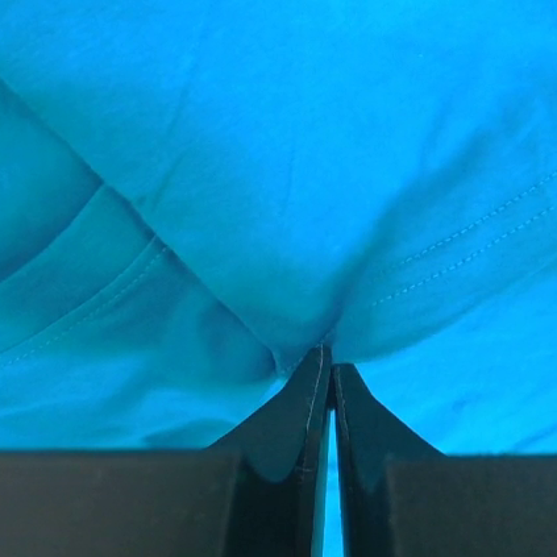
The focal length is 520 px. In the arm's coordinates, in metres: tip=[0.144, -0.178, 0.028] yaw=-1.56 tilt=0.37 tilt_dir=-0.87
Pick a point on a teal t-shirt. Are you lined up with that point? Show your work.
Teal t-shirt: at (489, 188)
Where the gripper would land: (318, 339)
Offset right in the image ~ 0.050 m
Offset up in the image ~ 0.042 m
Image right, in the arm's axes = (cos(yaw), sin(yaw)) = (cos(-1.56), sin(-1.56)) = (0.011, -1.000)
Image up, in the arm's axes = (-sin(yaw), cos(yaw)) = (1.000, 0.011)
Move = offset right * image right + offset up * image up = 0.050 * (0.011, -1.000) + 0.042 * (1.000, 0.011) = (0.043, -0.050) m
Target = tip + move = (0.144, -0.178) + (0.043, -0.050) = (0.187, -0.228) m
Distance to move = sqrt(0.043**2 + (-0.050)**2) = 0.066 m
Lined up (within 0.02 m)? 0.066 >= 0.02, so no
